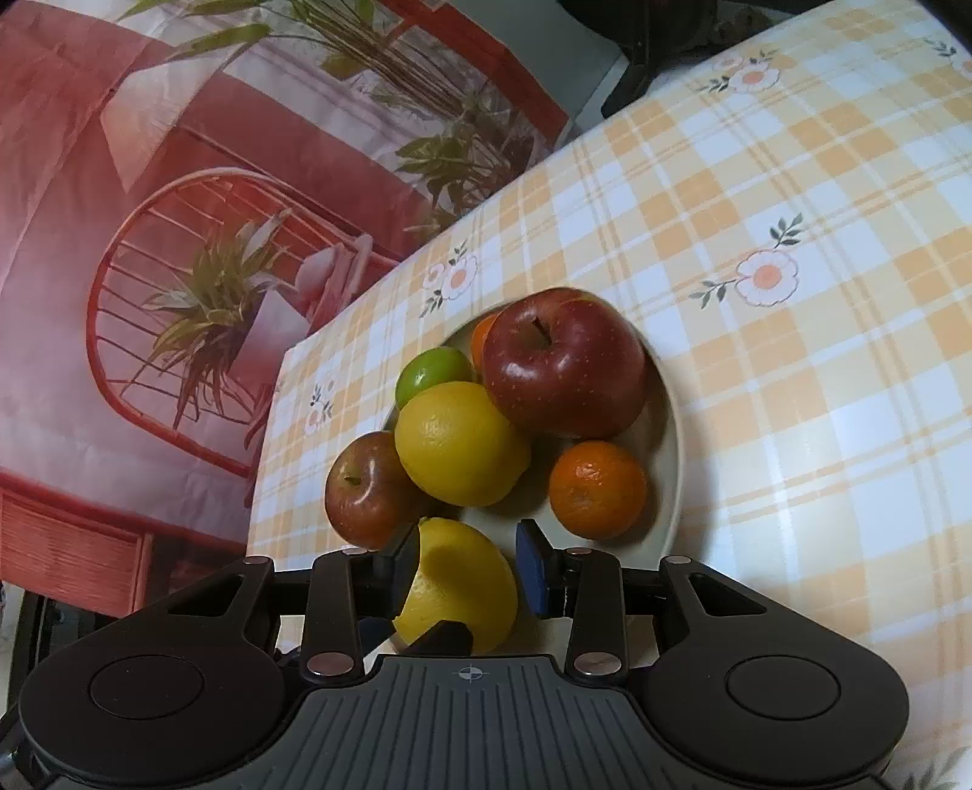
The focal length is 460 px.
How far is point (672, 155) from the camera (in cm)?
21.3
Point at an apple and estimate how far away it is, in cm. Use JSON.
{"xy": [564, 364], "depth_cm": 15.4}
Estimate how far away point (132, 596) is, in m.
0.547
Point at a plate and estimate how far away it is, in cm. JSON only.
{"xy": [675, 449], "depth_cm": 15.0}
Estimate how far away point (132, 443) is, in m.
0.521
